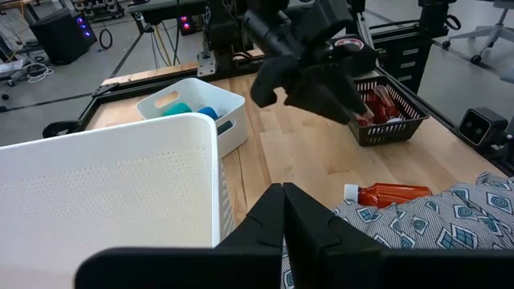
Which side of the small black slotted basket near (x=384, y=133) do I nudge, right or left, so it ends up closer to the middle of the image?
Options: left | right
right
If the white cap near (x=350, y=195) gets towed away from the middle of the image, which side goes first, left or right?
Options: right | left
right
